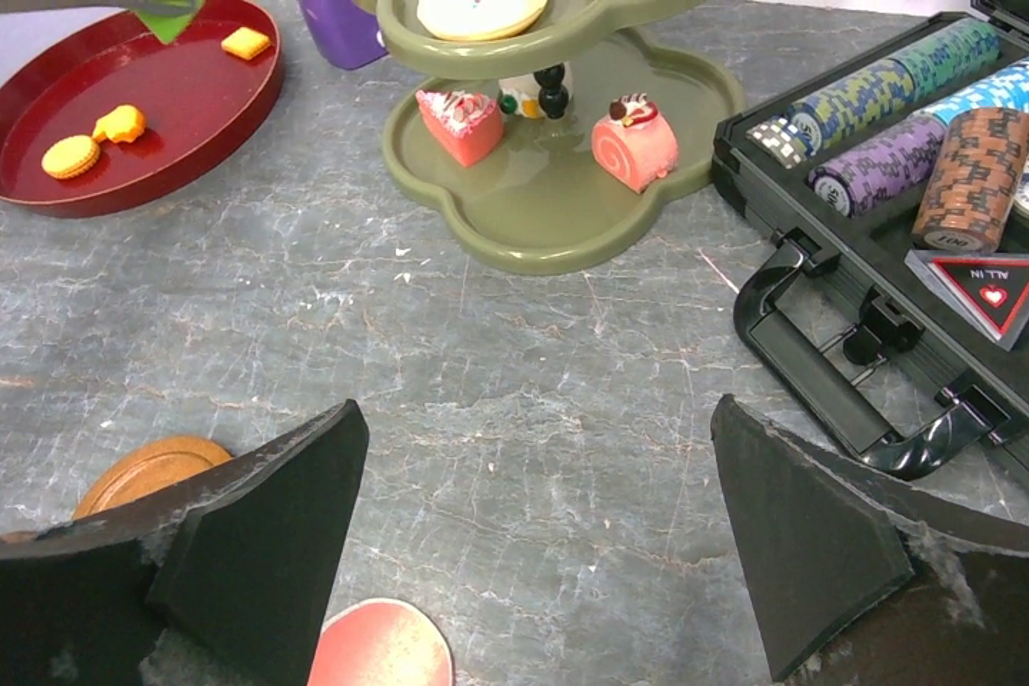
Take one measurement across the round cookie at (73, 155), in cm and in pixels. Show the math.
True size ≈ 5.0 cm
Edge pixels: (44, 170), (96, 144)
Size in the image = √((96 − 44)² + (170 − 144)²) = 58 px
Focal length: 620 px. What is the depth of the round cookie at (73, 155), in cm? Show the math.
Distance from the camera = focal length × true size ÷ size in the image = 620 × 5.0 ÷ 58 = 53.4 cm
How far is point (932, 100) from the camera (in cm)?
38.1
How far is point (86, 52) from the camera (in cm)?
64.5
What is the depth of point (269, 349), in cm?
42.0
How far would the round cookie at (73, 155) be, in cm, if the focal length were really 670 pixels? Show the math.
Distance from the camera = focal length × true size ÷ size in the image = 670 × 5.0 ÷ 58 = 57.8 cm
